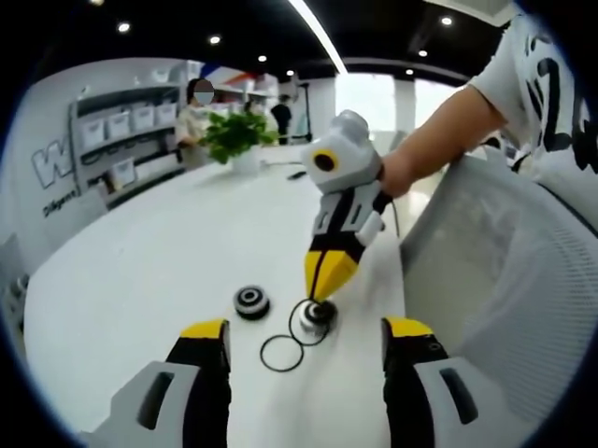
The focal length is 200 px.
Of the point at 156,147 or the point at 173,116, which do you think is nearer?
the point at 173,116

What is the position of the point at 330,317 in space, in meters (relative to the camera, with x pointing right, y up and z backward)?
(0.027, -0.091, -0.188)

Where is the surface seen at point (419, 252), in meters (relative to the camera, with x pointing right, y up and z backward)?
(0.195, -0.039, -0.294)

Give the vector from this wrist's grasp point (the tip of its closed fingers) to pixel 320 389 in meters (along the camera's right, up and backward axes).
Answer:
(0.012, -0.084, -0.018)

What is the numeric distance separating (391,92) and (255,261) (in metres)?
5.367

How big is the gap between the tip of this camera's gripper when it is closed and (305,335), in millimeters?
91

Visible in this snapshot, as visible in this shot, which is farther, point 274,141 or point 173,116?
point 173,116

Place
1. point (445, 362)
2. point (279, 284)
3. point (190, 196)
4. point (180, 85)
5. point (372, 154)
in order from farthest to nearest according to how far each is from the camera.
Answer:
point (180, 85) → point (190, 196) → point (279, 284) → point (372, 154) → point (445, 362)

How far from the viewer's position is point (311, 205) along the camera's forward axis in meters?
0.485

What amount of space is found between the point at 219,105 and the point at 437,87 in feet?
16.585

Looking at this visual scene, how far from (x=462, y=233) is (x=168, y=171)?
9.054 ft

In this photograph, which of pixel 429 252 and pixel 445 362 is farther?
pixel 429 252

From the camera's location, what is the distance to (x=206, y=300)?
231mm

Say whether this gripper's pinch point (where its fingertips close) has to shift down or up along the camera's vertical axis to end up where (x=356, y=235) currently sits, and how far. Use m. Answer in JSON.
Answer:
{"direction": "up", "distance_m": 0.053}

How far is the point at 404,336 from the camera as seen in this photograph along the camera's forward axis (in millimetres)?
81

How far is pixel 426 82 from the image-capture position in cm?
324.8

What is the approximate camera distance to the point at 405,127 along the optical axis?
401.7cm

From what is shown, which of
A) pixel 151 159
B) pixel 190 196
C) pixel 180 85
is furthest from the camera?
pixel 151 159

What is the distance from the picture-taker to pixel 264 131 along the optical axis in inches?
30.45

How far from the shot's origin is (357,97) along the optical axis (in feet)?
13.249

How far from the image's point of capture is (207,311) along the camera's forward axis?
0.705 feet

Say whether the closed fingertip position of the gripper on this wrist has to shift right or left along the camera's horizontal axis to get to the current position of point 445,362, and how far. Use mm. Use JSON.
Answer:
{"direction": "right", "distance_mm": 54}

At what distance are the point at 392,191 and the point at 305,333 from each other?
0.199 meters

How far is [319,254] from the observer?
0.189m

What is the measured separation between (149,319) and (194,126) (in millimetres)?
1537

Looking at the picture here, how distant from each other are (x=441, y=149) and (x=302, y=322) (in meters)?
0.295

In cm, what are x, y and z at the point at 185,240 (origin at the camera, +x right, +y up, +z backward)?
(-25.2, -2.4, -36.8)
